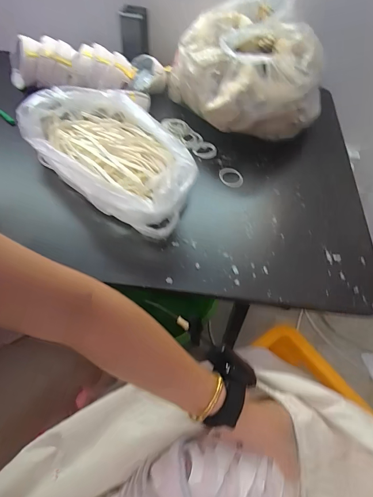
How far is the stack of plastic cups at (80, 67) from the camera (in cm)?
75.3
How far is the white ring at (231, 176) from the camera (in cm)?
66.3
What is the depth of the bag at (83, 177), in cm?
59.0
